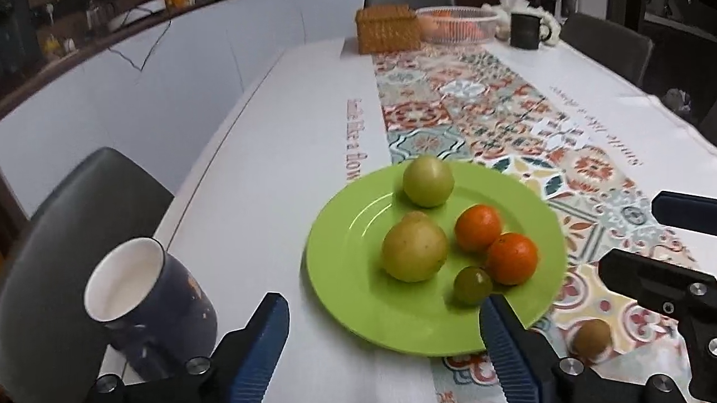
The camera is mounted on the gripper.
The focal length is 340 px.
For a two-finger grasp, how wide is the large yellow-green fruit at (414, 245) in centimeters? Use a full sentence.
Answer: In reality, the large yellow-green fruit at (414, 245) is 4.7 centimetres wide.
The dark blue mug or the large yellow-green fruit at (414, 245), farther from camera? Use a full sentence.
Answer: Between the dark blue mug and the large yellow-green fruit at (414, 245), the one lying at greater depth is the large yellow-green fruit.
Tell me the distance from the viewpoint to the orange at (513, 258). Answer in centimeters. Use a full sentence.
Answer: Judging by eye, the orange at (513, 258) is 23.3 centimetres from the camera.
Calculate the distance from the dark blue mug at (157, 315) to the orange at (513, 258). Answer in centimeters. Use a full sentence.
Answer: From the dark blue mug at (157, 315) to the orange at (513, 258) it is 24.8 centimetres.
